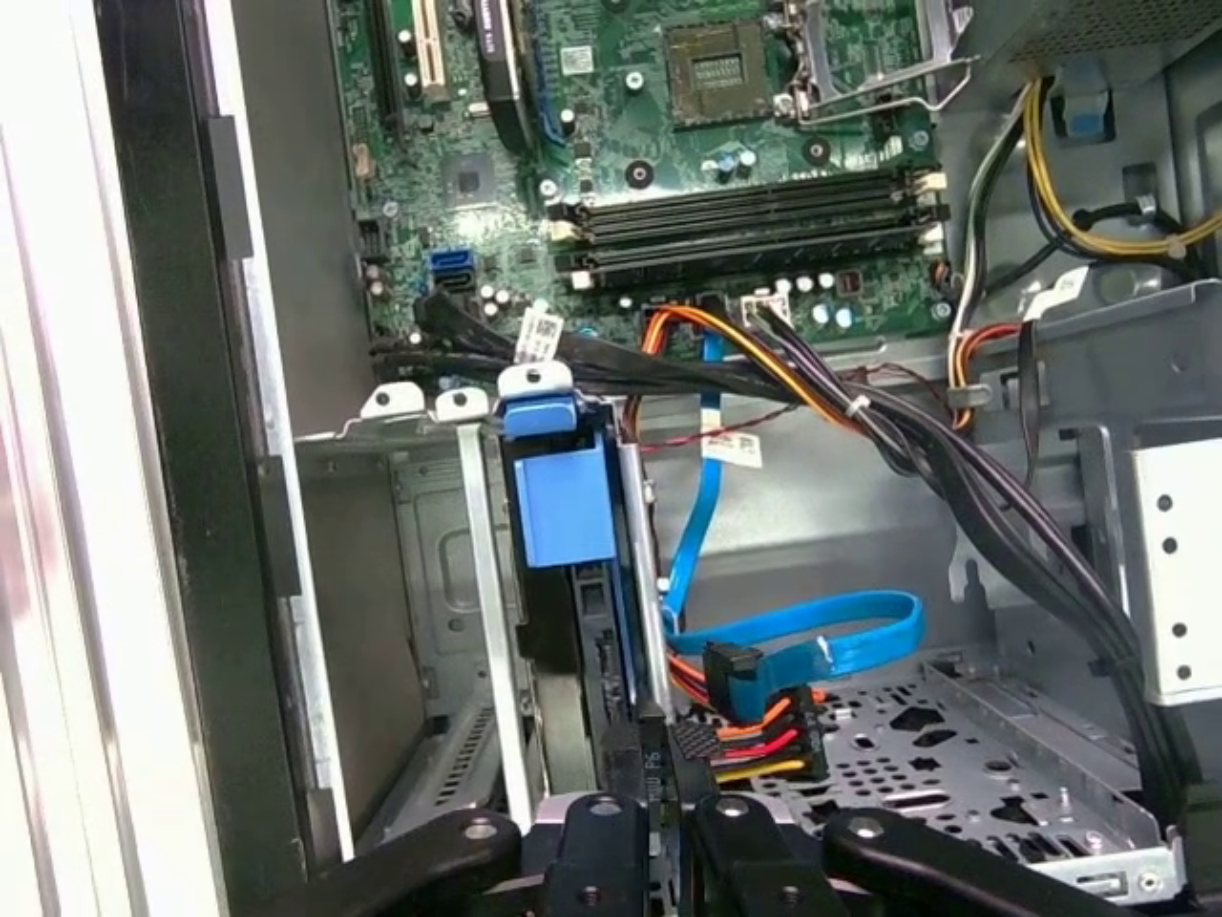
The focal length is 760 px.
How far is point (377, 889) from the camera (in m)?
0.092
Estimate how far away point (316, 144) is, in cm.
27.7
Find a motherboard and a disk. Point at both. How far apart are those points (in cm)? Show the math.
Motherboard: pixel (726, 115), depth ≈ 31.6 cm
Disk: pixel (568, 488), depth ≈ 18.0 cm
Offset in the image plane ≈ 16.3 cm
Depth offset = 31.6 − 18.0 = 13.6 cm
Straight-line distance = √(offset in the image plane² + depth offset²) = √(16.3² + 13.6²) = 21.2 cm
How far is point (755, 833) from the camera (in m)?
0.107
